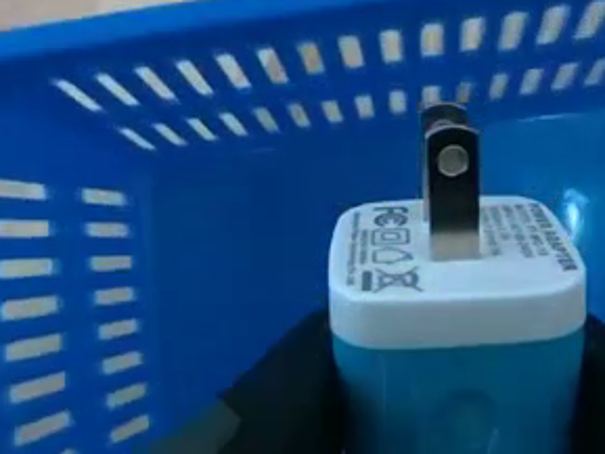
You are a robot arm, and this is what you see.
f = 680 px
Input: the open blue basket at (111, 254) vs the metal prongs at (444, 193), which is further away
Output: The open blue basket.
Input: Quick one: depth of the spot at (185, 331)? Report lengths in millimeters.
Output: Maybe 161 mm.
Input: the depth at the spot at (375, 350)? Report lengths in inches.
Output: It's 3.1 in away.
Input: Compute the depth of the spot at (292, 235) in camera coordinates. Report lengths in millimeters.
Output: 158 mm from the camera.
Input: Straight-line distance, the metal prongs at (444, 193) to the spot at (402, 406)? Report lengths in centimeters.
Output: Looks like 2.6 cm.
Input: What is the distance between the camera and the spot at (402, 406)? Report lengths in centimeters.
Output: Roughly 8.1 cm from the viewpoint.
